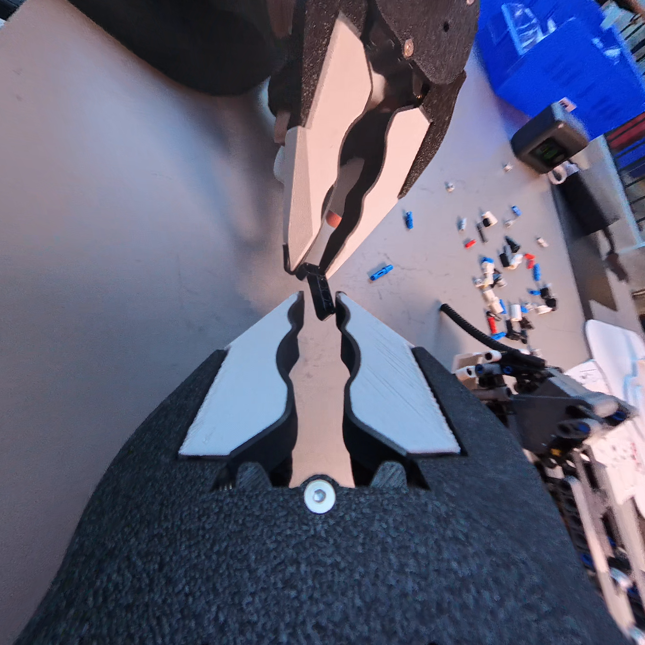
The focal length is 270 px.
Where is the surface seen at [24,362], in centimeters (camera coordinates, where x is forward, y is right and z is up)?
(11.6, -12.8, -1.7)

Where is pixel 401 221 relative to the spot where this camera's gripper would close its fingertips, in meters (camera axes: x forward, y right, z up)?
(0.098, 0.073, 0.079)

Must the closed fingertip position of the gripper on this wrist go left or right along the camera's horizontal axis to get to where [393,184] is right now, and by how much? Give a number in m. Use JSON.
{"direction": "right", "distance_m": 0.039}

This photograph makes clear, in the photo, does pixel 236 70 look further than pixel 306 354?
Yes

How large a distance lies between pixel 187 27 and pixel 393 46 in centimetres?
15.5

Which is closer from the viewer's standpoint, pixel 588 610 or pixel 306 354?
pixel 588 610

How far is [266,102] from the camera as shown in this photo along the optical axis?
0.22 metres

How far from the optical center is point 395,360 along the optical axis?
9.0cm

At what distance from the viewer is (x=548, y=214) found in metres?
0.40

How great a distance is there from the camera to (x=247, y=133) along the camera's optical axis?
0.663 ft

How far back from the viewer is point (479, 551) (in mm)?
45

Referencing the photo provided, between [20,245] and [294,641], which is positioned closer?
[294,641]

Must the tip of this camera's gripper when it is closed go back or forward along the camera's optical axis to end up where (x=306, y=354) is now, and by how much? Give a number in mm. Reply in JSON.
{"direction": "forward", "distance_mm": 21}

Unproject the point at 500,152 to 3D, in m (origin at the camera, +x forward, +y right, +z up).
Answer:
(0.385, 0.253, 0.242)

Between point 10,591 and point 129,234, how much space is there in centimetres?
15.4

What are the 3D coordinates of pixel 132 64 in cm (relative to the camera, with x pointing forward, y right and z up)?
(17.8, -12.5, 17.0)

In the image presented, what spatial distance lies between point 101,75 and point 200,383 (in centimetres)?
21.4

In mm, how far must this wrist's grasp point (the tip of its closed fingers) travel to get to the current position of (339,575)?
123

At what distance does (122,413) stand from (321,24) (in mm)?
183

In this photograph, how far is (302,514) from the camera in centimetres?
4.9

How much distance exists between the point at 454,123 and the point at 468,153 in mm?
47

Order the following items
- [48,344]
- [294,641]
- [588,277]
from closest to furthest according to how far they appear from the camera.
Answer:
[294,641]
[48,344]
[588,277]

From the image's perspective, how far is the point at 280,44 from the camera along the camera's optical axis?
0.744 ft

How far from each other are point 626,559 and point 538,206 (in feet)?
1.35

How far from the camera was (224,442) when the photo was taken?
0.214 feet

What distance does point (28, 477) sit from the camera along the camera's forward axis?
0.350 feet

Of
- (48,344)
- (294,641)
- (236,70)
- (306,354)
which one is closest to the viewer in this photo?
(294,641)
